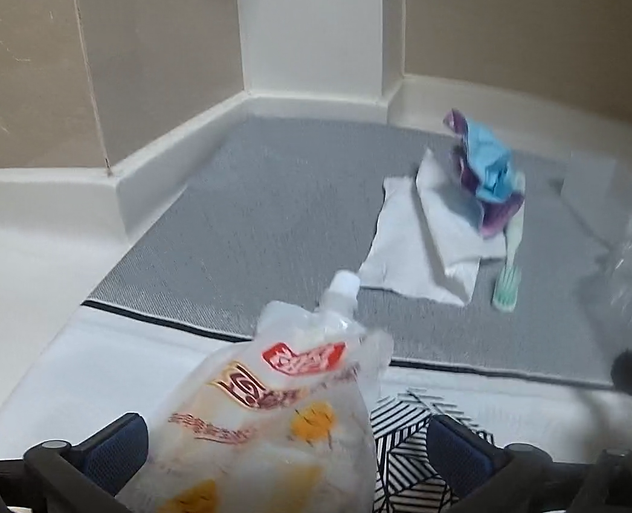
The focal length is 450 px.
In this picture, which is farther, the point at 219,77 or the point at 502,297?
the point at 219,77

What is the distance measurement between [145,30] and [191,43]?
6.5cm

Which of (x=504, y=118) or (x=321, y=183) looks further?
(x=504, y=118)

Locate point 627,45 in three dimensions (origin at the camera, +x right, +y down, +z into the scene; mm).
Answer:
(386, -277, 420)

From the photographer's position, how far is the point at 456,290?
25.6cm

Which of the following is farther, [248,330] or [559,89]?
[559,89]

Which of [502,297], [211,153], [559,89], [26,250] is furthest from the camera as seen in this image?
[559,89]

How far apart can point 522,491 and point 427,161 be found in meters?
0.312

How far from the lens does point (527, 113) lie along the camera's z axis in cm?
50.4

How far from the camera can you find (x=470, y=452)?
10.3 centimetres

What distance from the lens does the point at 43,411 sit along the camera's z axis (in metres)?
0.174

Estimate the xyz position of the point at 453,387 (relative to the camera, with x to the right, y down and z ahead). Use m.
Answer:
(0.064, 0.058, 0.195)

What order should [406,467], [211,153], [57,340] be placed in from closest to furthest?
[406,467] → [57,340] → [211,153]

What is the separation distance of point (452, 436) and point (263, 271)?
0.559 ft

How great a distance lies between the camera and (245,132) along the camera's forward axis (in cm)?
41.4

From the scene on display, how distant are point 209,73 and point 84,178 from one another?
0.165 m

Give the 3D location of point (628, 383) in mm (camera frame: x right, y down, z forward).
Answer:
(126, 46, 144)

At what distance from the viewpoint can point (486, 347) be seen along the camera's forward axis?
0.718 feet

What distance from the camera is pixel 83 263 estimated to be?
11.63 inches

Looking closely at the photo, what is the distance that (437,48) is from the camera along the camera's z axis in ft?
1.677

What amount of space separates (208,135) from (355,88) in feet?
0.511

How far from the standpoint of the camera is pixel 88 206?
11.86 inches

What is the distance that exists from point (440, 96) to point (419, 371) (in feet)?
1.412
